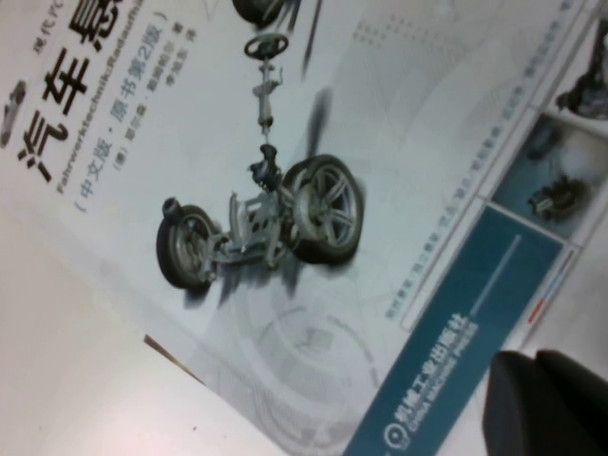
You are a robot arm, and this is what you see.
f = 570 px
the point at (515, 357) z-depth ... 0.110 meters
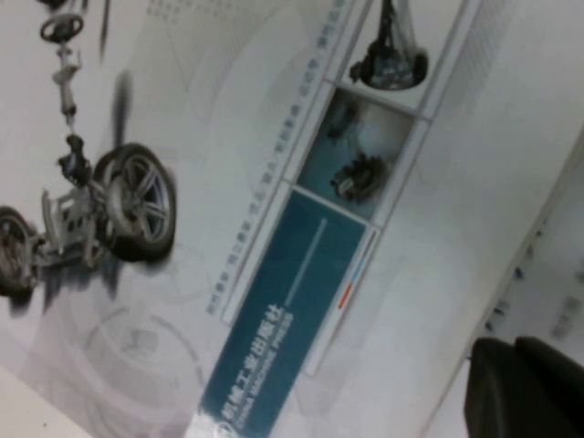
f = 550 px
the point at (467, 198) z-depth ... 0.123 meters
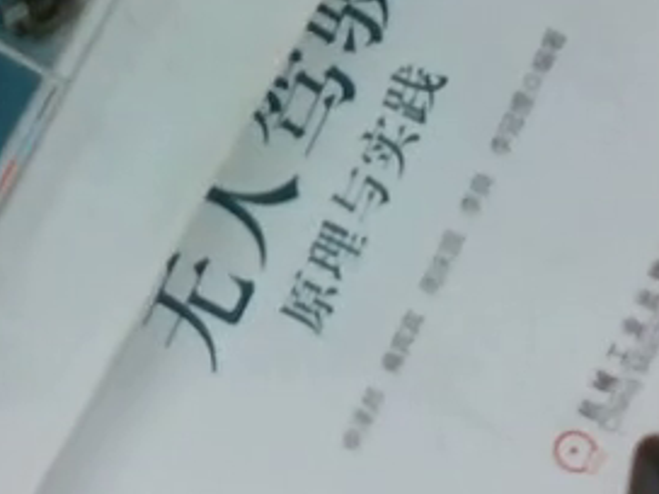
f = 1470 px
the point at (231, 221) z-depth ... 0.251 meters
